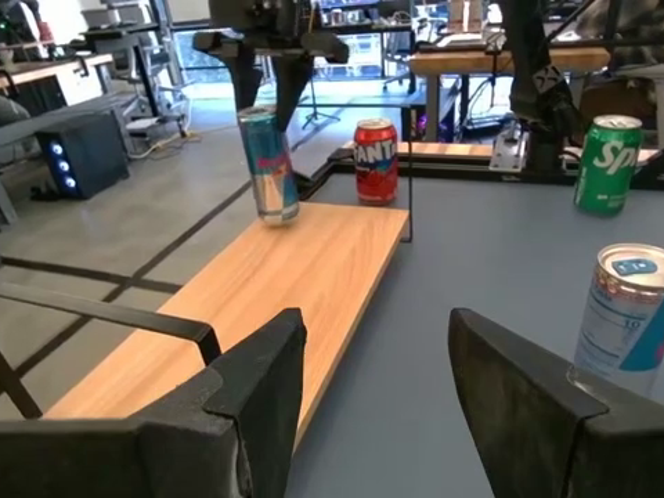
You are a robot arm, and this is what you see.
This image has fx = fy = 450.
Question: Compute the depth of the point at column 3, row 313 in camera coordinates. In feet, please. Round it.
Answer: About 6 ft

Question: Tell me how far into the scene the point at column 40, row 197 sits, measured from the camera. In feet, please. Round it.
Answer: About 10 ft

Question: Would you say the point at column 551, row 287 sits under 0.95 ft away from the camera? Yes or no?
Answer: No

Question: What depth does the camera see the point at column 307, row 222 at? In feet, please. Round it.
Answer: About 2 ft

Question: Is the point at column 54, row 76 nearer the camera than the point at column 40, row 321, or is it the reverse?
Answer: The point at column 40, row 321

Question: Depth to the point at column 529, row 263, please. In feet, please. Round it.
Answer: About 2 ft

